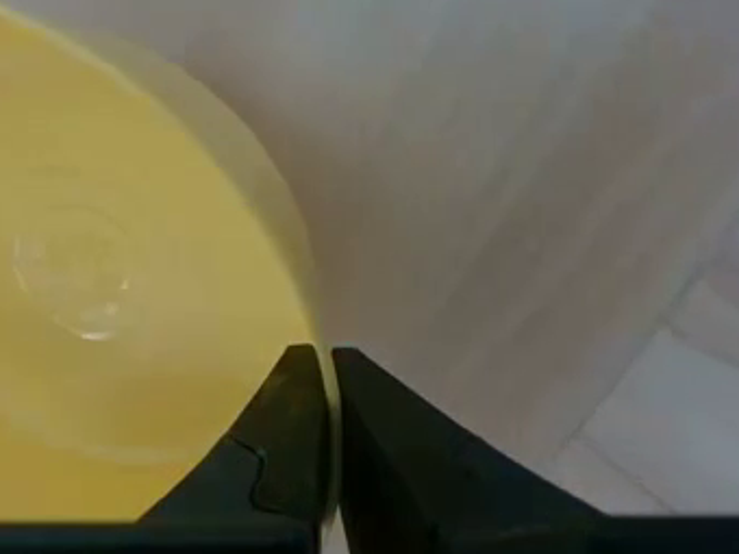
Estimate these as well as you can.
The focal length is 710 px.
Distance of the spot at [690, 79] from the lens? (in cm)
~13.0 cm
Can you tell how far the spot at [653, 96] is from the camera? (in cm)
~13.2 cm
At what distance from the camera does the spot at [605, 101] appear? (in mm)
~134 mm
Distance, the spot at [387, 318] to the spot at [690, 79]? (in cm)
~7.0 cm
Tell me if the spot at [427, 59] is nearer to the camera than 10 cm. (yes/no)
No
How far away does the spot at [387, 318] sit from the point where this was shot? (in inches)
~6.0 in
